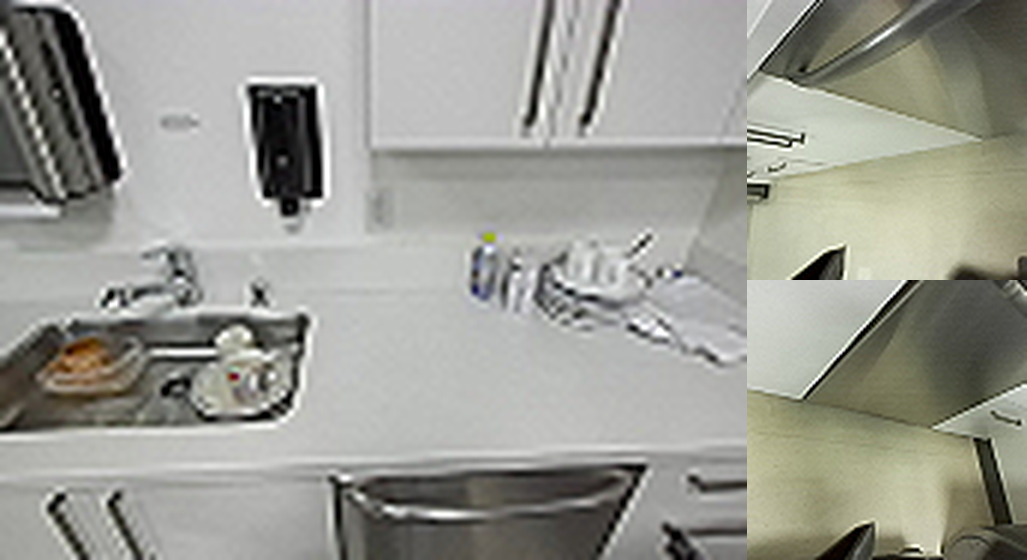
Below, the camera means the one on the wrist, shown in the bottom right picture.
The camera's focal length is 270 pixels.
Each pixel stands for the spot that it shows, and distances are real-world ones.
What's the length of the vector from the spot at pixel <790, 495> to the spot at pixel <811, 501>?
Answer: ~7.1 cm
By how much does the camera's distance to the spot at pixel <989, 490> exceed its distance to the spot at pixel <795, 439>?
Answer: ~51.9 cm
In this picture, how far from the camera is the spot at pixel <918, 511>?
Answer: ~117.9 cm
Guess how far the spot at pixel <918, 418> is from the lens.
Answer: ~116.4 cm
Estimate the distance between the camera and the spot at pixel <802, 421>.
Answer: ~102.0 cm
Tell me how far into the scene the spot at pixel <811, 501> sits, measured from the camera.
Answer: ~92.7 cm
